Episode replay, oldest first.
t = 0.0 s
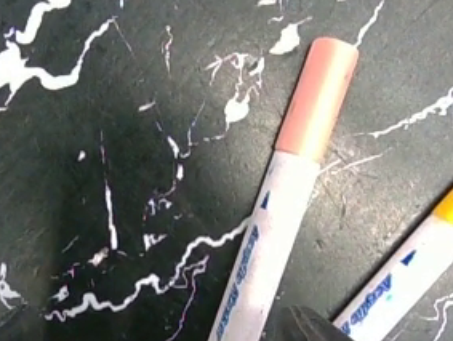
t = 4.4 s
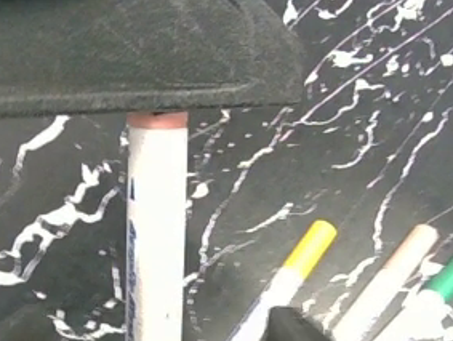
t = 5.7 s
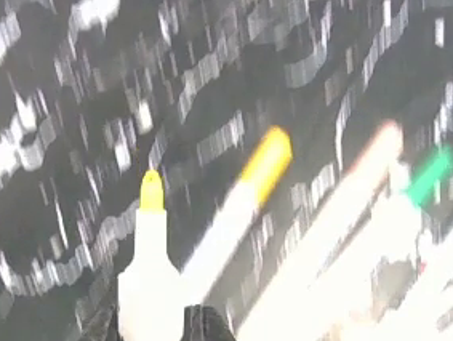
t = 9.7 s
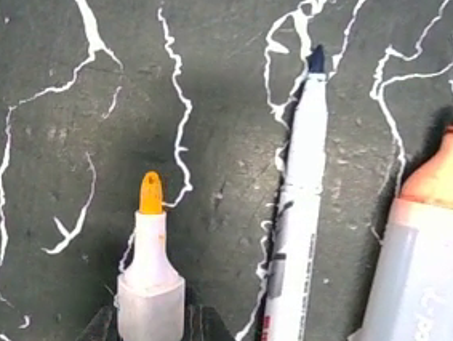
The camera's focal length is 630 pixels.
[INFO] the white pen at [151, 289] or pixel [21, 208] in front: the white pen at [151, 289]
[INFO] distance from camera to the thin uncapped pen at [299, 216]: 15.5 cm
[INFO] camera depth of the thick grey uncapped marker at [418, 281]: 15.4 cm
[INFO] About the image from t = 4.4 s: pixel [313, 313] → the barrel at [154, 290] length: 19.4 cm
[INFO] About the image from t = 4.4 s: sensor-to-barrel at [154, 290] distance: 13.5 cm
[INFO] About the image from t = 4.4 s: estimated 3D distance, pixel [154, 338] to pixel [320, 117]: 23.4 cm
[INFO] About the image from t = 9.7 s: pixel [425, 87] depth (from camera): 16.6 cm
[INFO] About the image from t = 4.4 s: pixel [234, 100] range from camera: 12.4 cm
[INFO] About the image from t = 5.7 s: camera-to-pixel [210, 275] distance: 28.3 cm
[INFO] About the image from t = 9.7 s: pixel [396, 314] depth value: 15.5 cm
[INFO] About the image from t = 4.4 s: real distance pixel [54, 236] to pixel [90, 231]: 2.0 cm
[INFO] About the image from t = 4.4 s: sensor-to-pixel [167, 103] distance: 12.0 cm
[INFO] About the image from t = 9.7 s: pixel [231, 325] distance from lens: 16.3 cm
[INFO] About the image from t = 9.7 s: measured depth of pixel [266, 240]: 16.3 cm
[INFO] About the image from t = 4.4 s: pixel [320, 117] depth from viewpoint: 35.1 cm
